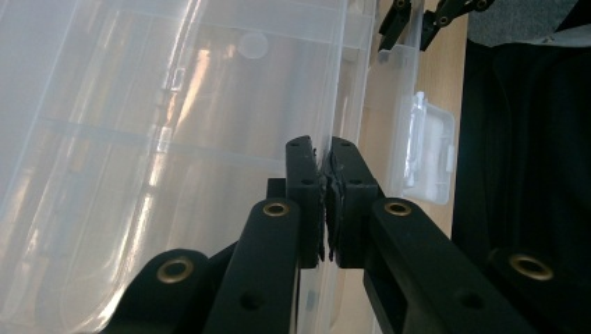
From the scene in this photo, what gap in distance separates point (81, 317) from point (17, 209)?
7.6 centimetres

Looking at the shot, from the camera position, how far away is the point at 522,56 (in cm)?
33.7

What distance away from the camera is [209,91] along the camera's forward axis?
0.666 feet

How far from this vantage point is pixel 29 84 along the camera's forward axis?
7.65 inches

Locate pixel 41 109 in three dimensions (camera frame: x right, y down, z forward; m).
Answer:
(-0.163, -0.037, 0.193)

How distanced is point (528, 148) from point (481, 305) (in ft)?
0.961

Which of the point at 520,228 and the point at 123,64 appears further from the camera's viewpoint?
the point at 520,228

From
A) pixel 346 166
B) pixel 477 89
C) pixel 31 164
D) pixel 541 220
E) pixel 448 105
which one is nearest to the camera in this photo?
pixel 346 166

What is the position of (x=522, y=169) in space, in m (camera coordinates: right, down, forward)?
(0.206, 0.002, 0.273)

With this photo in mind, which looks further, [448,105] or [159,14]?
[448,105]

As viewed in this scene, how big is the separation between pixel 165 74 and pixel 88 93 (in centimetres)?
5.1

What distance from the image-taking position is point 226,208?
7.45 inches

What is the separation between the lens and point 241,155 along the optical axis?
0.641 feet

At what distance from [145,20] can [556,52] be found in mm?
395

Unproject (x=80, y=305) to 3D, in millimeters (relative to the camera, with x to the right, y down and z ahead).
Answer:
(-125, 80, 174)

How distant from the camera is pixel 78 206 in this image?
0.184m

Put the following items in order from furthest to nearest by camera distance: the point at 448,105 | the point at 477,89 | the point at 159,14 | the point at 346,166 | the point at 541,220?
the point at 477,89 → the point at 448,105 → the point at 541,220 → the point at 159,14 → the point at 346,166

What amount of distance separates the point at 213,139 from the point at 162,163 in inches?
1.40

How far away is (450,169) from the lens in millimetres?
212

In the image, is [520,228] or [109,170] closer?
[109,170]

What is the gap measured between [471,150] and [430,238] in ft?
0.900

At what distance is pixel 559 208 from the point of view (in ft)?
0.792

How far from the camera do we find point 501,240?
27.5 cm
